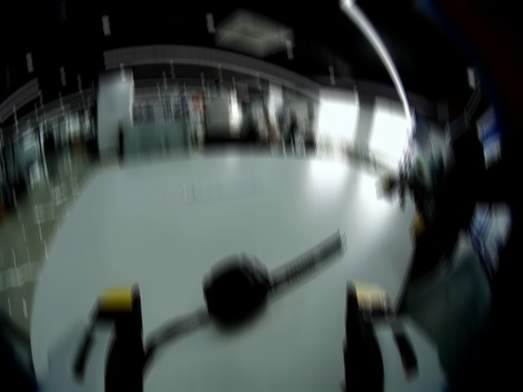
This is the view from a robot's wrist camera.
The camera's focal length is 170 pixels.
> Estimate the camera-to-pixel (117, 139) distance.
353.8 cm
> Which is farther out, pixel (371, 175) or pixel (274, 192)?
pixel (371, 175)
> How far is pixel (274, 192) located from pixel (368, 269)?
39.1 cm
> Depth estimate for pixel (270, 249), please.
34.6 cm
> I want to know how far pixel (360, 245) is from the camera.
38.5 cm
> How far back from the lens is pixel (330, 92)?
491.3 cm
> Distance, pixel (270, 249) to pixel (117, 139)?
540.8 cm
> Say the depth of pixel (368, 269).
30.9 cm
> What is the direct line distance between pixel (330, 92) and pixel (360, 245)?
682.9 cm
